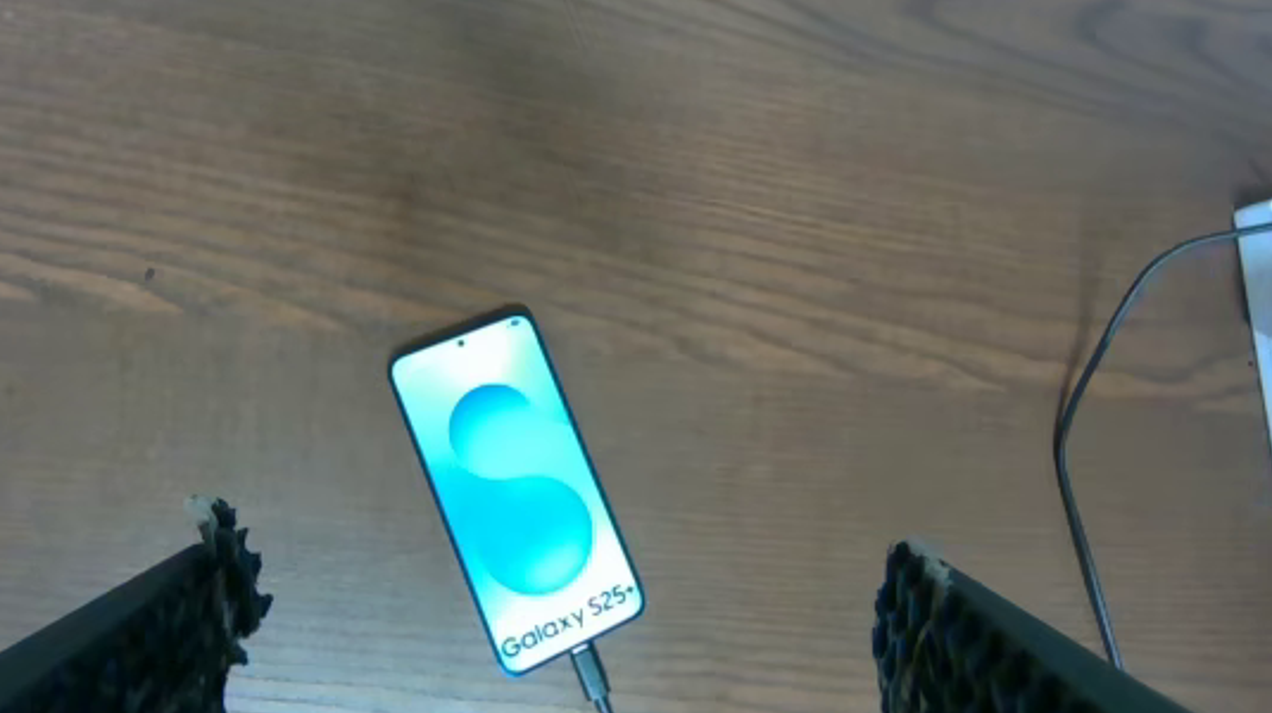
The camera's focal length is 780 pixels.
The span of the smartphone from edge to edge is 2.9 inches.
